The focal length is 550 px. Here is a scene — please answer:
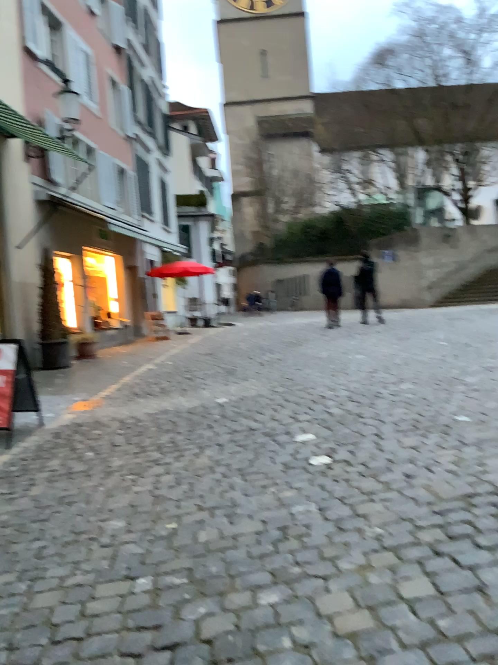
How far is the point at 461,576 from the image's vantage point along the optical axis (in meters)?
2.22

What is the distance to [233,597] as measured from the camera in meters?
2.30

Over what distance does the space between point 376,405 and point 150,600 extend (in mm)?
2974

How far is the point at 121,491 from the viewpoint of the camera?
3682 millimetres

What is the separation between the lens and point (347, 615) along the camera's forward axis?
2.07m

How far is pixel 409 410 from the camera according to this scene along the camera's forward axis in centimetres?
455

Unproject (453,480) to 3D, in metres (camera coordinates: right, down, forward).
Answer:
(1.17, 0.88, 3.11)

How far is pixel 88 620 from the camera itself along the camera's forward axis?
2287mm

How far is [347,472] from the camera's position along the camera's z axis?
3.44m

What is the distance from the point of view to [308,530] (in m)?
2.78

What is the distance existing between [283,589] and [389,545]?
0.56 m

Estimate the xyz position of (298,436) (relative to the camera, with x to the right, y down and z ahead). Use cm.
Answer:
(40, 87, 430)

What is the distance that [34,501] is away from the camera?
3684 mm

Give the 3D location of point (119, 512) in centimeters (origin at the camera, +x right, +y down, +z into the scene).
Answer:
(-78, 113, 335)

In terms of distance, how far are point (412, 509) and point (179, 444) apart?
2203 millimetres
